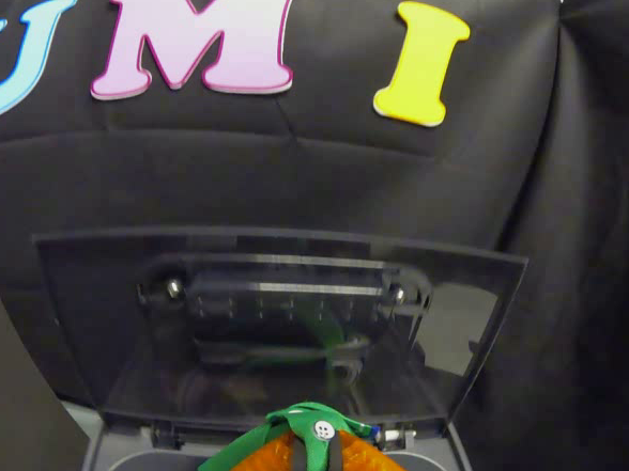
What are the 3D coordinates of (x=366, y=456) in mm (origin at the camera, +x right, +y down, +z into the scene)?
(19, 92, 103)

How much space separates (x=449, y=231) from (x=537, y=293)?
28.0 centimetres

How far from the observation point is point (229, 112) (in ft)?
1.887

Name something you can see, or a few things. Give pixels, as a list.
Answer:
- clear lid [272,318]
- green garment [318,458]

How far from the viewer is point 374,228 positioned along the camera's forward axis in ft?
2.412

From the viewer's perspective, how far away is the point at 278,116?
0.598 m

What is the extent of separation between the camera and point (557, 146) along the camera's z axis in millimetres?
657

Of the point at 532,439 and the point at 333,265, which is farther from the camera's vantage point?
the point at 532,439

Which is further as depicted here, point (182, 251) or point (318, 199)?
point (318, 199)

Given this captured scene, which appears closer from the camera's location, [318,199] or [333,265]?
[333,265]

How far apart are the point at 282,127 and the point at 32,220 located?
0.551 m

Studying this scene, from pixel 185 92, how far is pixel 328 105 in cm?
25.5

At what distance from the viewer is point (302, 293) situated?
0.786ft

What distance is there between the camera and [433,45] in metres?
0.572

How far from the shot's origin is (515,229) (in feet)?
2.563

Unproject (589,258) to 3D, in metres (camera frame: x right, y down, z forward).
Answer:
(0.594, 0.028, 0.588)

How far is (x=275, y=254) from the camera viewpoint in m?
0.227

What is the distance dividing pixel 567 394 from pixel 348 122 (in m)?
0.836
